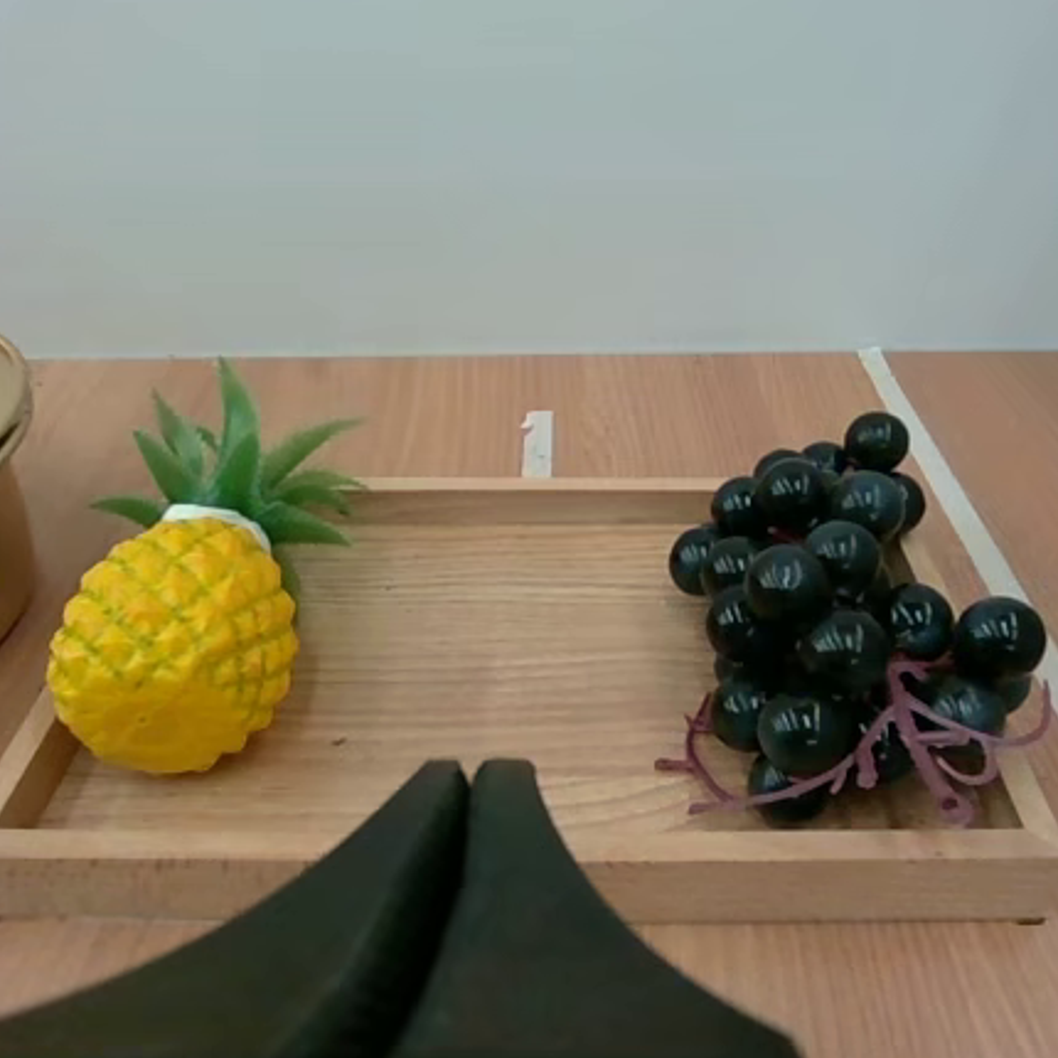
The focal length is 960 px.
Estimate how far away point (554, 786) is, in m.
0.25
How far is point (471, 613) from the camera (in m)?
0.31
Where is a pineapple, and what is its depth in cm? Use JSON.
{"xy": [173, 645], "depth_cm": 22.1}
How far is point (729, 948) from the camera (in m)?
0.22
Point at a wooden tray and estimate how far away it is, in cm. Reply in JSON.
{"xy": [503, 618], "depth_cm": 30.4}
